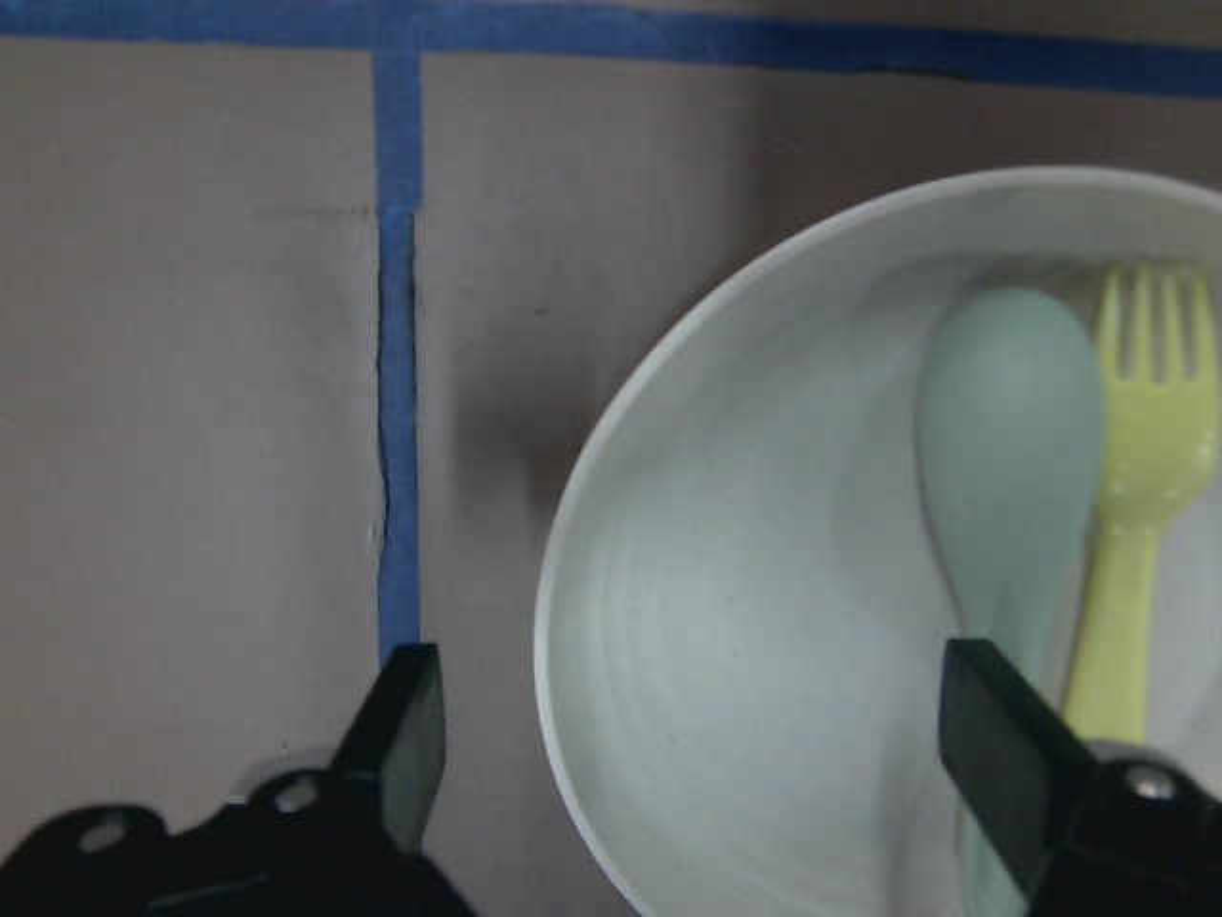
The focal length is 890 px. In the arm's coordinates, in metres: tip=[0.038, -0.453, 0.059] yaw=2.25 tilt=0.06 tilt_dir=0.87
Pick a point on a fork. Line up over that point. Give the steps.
Fork: pixel (1156, 354)
Going straight down, the gripper lands at: (676, 554)
Offset right in the picture ≈ 0.097 m
Offset up in the picture ≈ 0.050 m
Picture right, in the arm's axes = (cos(yaw), sin(yaw)) = (cos(2.25), sin(2.25)) = (-0.628, 0.778)
Picture up, in the arm's axes = (-sin(yaw), cos(yaw)) = (-0.778, -0.628)
Move = offset right × picture right + offset up × picture up = 0.097 × (-0.628, 0.778) + 0.050 × (-0.778, -0.628) = (-0.100, 0.044) m
Goal = tip + move = (0.038, -0.453) + (-0.100, 0.044) = (-0.062, -0.409) m
Length of the move = √((-0.100)² + 0.044²) = 0.109 m
Lined up to begin with (within 0.02 m)? 0.109 ≥ 0.02, so no
